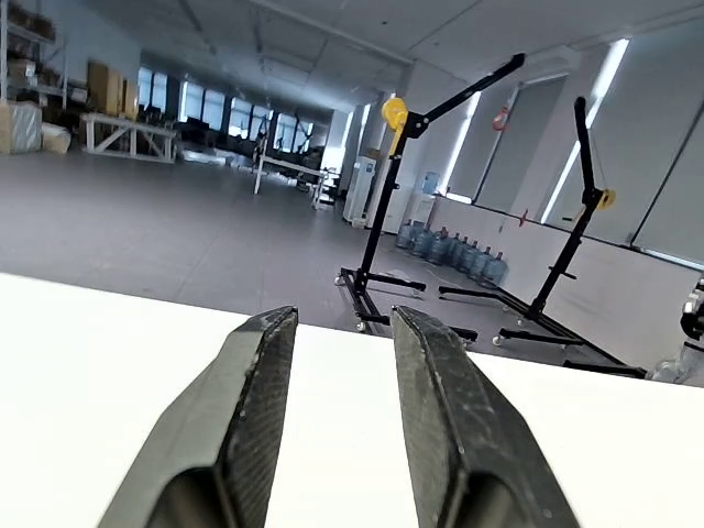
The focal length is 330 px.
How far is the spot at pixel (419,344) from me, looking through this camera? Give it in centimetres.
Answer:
7.4cm
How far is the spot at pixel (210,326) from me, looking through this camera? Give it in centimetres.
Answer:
36.0cm
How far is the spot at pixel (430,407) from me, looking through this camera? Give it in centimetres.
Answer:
6.3cm
